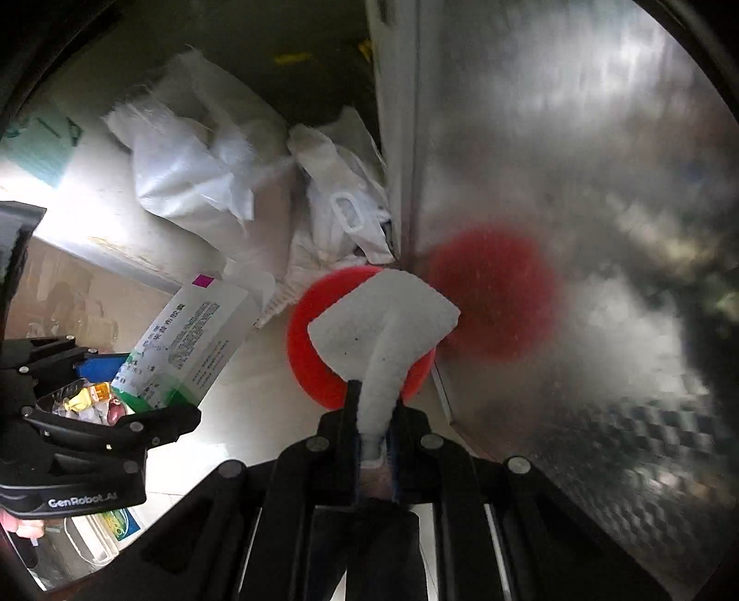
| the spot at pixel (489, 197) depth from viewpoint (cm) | 12.8 |
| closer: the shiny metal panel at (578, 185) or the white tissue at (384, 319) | shiny metal panel |
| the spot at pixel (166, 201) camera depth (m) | 0.249 |
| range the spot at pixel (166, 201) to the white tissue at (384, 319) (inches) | 12.4 |
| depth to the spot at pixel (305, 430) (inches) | 24.0 |
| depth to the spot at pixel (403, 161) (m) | 0.210 |
